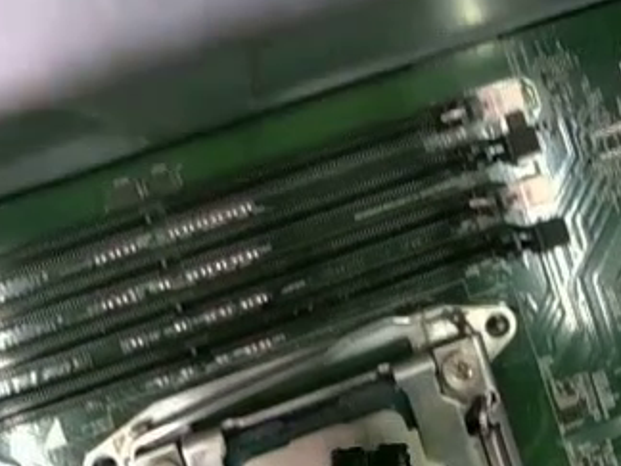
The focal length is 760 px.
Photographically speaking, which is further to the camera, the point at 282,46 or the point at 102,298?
the point at 102,298

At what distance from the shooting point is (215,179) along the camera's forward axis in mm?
171

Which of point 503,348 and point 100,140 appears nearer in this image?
point 100,140

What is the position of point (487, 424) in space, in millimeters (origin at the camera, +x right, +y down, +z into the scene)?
(40, 43, 175)

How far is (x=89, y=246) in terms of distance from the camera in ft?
0.558

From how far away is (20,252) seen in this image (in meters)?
0.169

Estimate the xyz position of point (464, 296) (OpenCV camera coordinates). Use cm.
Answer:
(3.6, 1.5, 17.8)

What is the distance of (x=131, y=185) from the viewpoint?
0.170 metres

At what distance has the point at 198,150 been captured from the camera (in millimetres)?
171

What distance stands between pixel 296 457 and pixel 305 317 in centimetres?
3.0

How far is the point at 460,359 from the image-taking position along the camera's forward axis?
174mm

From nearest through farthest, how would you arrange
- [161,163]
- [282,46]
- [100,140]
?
[282,46], [100,140], [161,163]

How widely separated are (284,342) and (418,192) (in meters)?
0.046

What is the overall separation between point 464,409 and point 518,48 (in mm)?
85

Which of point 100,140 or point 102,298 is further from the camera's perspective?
point 102,298

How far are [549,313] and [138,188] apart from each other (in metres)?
0.100

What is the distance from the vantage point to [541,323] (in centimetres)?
18.1

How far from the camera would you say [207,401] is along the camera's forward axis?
0.173 meters

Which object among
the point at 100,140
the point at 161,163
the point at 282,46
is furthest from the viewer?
the point at 161,163

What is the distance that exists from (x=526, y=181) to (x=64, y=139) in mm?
96

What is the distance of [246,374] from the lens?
0.174 m

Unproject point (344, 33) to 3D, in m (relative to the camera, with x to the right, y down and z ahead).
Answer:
(0.005, -0.029, 0.109)

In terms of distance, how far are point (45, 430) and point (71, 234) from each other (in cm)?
4.4
